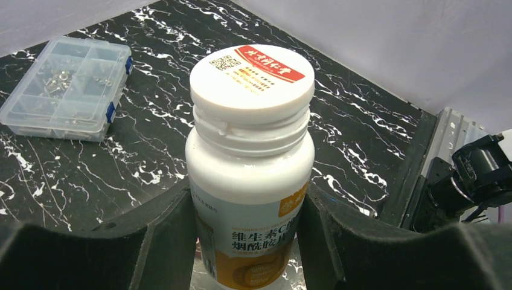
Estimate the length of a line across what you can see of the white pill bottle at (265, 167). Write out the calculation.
Real size ≈ 4.3 cm
Edges: (187, 167), (311, 167)
Size in the image = 311 - 187 = 124 px
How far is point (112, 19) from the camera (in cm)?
59.8
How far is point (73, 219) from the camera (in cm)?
34.0
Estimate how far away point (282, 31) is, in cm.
71.0
